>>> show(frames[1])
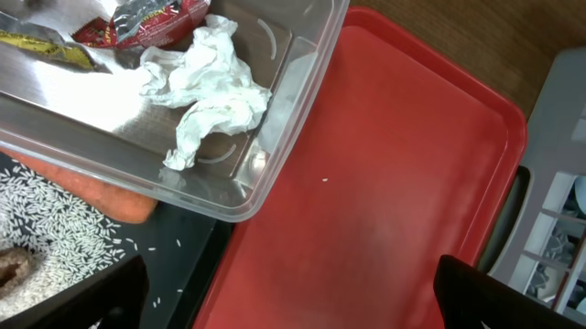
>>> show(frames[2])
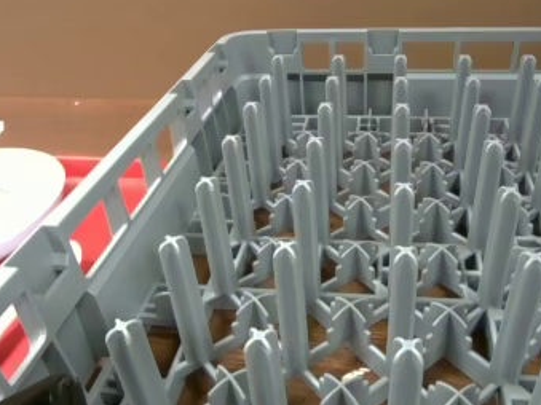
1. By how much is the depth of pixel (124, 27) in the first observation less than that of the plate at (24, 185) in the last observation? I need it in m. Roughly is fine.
0.24 metres
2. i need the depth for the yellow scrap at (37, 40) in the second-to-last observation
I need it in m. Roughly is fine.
Approximately 0.19 metres
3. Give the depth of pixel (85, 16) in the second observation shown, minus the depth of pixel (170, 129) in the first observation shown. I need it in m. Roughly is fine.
0.36 metres
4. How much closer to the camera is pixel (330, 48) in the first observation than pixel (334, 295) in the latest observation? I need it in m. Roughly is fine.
0.11 metres
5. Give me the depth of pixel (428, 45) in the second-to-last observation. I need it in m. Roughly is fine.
Approximately 0.33 metres
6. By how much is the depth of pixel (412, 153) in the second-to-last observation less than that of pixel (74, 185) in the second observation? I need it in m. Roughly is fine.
0.13 metres
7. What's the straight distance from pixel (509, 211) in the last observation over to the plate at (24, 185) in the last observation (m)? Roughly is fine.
Approximately 0.38 metres
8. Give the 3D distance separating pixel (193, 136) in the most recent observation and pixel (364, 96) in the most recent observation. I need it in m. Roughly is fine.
Approximately 0.18 metres
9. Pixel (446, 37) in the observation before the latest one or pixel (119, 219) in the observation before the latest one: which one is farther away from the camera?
Pixel (446, 37) in the observation before the latest one
